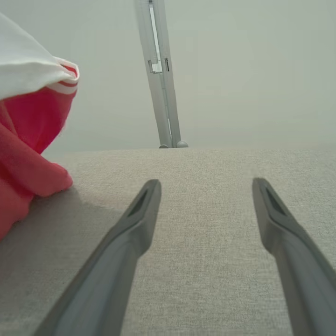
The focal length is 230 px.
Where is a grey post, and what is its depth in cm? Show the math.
Location: (161, 74)
Edge pixels: (147, 75), (172, 71)
Apparent size = √((172 - 147)² + (75 - 71)²) = 25 px
True size ≈ 7.0 cm
Depth = focal length · true size / apparent size = 230 · 7.0 / 25 = 64.4 cm
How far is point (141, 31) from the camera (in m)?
0.571
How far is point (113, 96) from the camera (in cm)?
65.8
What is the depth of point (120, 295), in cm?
6.8
